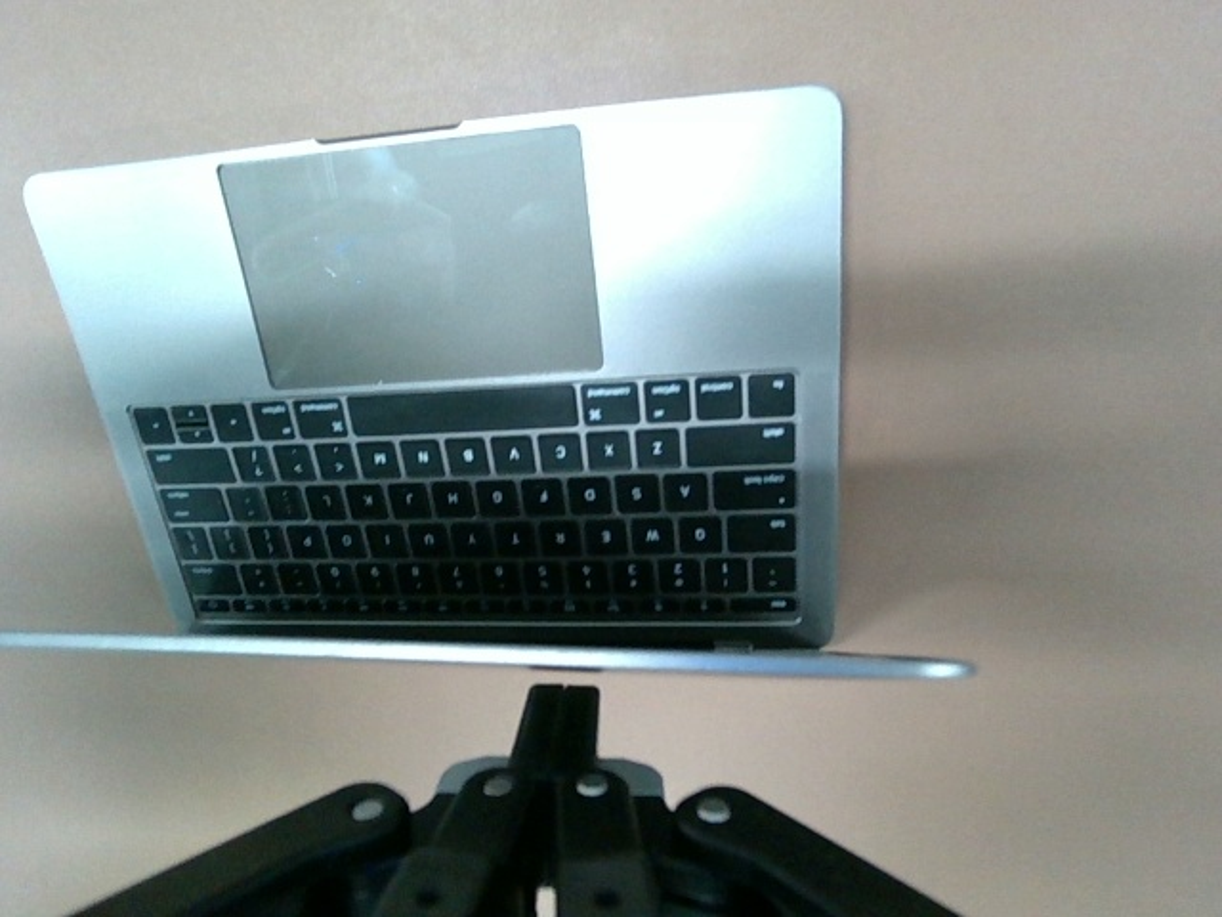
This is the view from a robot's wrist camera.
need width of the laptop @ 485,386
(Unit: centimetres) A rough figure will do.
21 cm

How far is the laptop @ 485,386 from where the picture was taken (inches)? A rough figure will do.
11 in

